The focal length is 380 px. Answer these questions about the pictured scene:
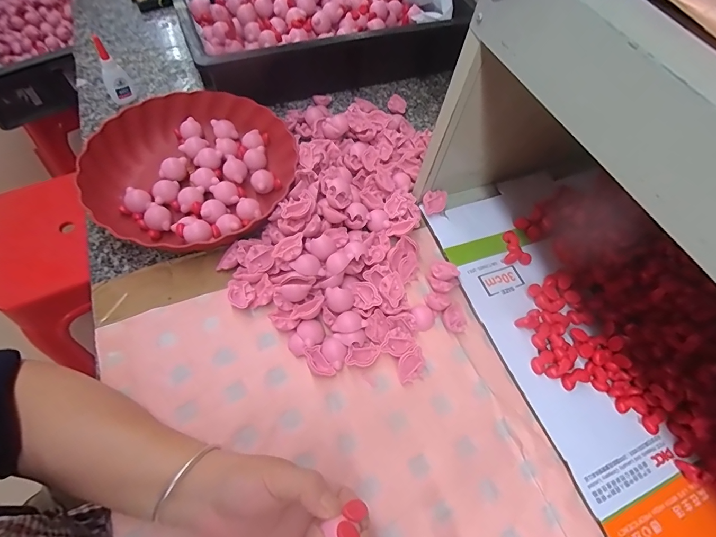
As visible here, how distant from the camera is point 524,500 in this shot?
336 millimetres

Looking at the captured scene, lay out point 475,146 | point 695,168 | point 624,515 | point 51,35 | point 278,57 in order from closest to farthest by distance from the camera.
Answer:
point 695,168, point 624,515, point 475,146, point 278,57, point 51,35

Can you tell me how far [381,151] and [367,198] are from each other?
95mm

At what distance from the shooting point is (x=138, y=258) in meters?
0.423

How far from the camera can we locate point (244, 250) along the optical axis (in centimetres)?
40.3

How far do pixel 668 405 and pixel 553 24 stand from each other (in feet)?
1.168

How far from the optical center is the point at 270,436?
342 millimetres

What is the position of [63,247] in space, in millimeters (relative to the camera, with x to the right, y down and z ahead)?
(-553, -40, 707)

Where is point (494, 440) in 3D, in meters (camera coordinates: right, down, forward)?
(0.130, 0.164, 0.357)

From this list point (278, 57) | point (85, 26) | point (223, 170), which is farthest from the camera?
point (85, 26)

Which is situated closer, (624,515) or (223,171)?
(624,515)

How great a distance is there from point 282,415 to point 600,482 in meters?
0.293

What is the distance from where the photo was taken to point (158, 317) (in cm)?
38.3

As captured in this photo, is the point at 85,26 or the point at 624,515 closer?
the point at 624,515

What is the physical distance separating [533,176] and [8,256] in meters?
0.889

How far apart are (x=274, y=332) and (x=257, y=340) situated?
18 mm

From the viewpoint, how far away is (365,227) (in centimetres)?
44.4

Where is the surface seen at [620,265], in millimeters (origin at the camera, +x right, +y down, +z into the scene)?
(311, -3, 444)

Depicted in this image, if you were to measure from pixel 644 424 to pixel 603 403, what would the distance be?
0.040 metres

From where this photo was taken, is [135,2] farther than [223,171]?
Yes

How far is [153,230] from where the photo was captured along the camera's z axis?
0.423m

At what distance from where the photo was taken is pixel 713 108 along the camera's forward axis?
18.3 centimetres

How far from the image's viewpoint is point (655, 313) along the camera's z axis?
419 mm
